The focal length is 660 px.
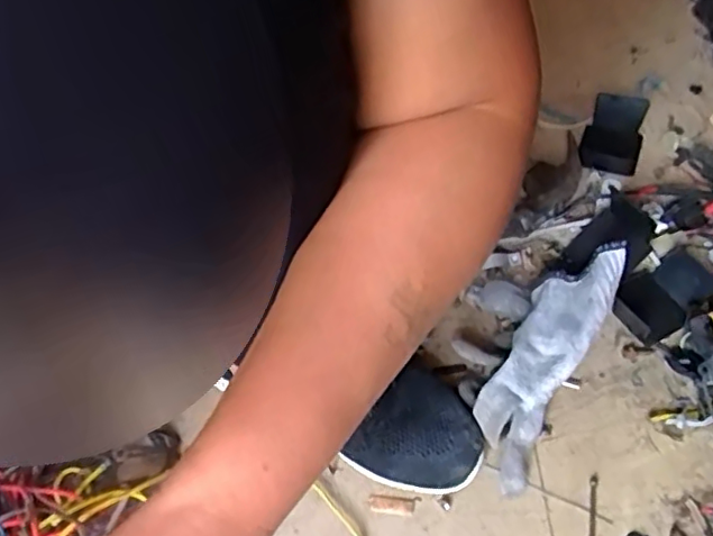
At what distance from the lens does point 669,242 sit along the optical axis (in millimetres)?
576

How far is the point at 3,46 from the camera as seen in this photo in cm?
35.6

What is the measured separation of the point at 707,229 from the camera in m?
0.581

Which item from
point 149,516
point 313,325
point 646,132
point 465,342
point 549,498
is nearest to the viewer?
point 149,516

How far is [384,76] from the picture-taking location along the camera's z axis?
255 mm

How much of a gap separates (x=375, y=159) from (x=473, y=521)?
319mm

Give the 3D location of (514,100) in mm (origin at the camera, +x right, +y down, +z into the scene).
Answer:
(67, -69, 275)

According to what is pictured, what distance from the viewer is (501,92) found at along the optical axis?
0.887ft

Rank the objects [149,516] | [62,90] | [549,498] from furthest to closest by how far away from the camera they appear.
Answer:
[549,498] > [62,90] > [149,516]

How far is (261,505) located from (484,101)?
6.96 inches

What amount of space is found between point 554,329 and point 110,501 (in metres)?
0.355

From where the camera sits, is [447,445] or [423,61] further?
[447,445]

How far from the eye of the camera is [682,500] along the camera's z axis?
464mm

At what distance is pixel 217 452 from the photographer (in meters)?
0.213

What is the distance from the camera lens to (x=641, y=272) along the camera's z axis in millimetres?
587

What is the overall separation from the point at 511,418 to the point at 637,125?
365mm

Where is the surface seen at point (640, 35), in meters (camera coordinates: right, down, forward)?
(0.328, -0.265, 0.756)

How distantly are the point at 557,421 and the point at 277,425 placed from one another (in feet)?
1.159

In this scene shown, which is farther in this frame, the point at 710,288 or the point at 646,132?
the point at 646,132

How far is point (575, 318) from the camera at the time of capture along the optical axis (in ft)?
1.655

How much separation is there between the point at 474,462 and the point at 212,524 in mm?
306

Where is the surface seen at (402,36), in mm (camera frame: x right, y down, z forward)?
(17, -82, 240)

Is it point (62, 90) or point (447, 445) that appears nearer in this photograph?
point (62, 90)
